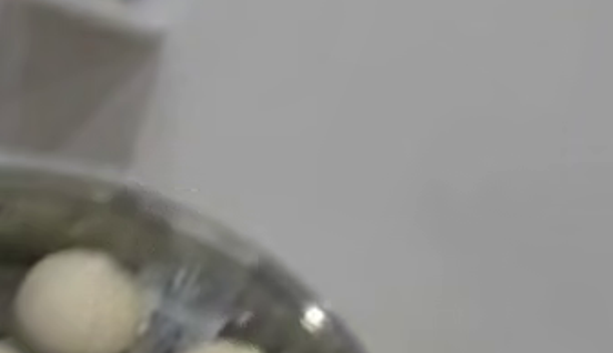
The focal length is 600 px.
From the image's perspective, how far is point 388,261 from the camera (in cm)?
60.2

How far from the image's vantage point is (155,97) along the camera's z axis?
928 mm

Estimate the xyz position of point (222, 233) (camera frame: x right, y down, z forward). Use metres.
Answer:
(-0.059, 0.041, 0.426)

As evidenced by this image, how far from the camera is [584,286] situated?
46.3 cm

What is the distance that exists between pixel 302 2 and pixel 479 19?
242mm

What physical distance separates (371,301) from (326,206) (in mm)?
122

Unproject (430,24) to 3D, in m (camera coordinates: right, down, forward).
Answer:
(0.124, -0.150, 0.617)

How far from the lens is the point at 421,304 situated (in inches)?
22.35

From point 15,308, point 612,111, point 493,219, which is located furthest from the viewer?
point 493,219

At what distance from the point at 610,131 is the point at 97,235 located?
0.398m

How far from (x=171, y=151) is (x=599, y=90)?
58.1 cm

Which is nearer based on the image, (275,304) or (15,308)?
(15,308)

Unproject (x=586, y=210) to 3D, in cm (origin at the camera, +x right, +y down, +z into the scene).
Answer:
(22.7, 2.7, 47.8)

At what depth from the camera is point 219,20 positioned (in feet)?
2.791

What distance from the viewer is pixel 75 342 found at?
13.14 inches

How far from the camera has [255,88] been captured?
2.551ft

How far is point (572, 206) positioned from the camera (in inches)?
19.20

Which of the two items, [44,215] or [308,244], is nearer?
[44,215]

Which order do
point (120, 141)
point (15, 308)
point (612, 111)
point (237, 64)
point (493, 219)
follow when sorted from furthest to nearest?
point (120, 141) > point (237, 64) > point (493, 219) > point (612, 111) > point (15, 308)

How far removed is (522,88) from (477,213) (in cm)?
11.7

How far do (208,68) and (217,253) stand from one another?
484 mm

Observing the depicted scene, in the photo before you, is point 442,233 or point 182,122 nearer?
point 442,233

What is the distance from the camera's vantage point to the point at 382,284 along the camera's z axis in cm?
60.1
